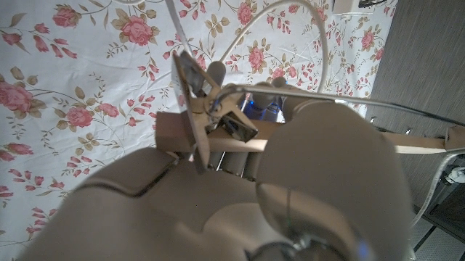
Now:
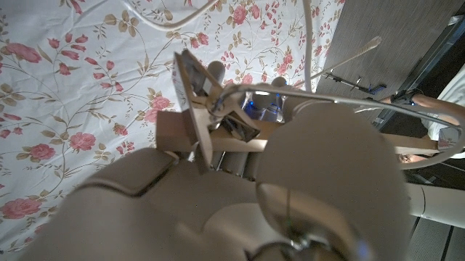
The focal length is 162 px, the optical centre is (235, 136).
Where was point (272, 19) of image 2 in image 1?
[308, 77]
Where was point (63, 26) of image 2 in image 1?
[140, 90]
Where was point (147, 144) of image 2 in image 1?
hidden
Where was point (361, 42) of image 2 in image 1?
[403, 93]
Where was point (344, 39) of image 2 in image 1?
[382, 91]
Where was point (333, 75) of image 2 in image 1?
[375, 126]
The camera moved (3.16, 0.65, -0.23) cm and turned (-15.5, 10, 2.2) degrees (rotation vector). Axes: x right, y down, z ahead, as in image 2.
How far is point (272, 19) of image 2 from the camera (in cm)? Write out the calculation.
Same point in image 1: (308, 77)
Lens distortion: small, but non-square pixels can throw off triangulation
Estimated depth ≈ 61.1 cm
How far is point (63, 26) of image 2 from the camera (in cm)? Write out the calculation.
Same point in image 1: (140, 90)
Lens distortion: small, but non-square pixels can throw off triangulation
Estimated depth ≈ 34.0 cm
